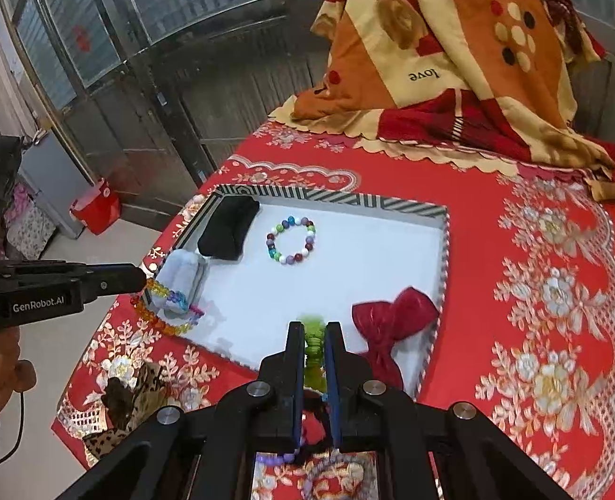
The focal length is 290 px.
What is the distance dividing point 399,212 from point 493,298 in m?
0.150

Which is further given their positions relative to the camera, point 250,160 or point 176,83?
point 176,83

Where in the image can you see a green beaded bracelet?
(313, 347)

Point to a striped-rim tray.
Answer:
[329,196]

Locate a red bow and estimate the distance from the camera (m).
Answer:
(392,324), 0.249 m

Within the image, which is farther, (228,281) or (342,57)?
(342,57)

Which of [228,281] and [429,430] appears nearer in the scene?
[429,430]

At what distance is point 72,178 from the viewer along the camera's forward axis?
196.6 centimetres

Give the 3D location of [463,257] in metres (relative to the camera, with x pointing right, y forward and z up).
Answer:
(0.180, 0.302, -0.008)

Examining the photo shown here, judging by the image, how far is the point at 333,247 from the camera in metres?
0.346

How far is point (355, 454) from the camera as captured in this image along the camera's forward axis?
8.03 inches

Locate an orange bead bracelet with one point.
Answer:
[161, 314]

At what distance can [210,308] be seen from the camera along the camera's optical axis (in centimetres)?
33.1

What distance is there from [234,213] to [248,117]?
0.733 meters

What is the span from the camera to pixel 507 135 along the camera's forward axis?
38.9cm

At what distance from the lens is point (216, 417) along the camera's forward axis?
0.064 metres

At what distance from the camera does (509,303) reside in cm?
25.3

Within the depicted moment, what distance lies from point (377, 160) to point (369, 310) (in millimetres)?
265

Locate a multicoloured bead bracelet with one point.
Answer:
[290,240]

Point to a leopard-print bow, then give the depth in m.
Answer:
(125, 399), 0.254 m

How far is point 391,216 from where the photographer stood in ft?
1.138

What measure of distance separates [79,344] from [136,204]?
3.870 feet

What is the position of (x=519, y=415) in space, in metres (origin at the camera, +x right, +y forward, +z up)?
(0.196, 0.182, -0.151)
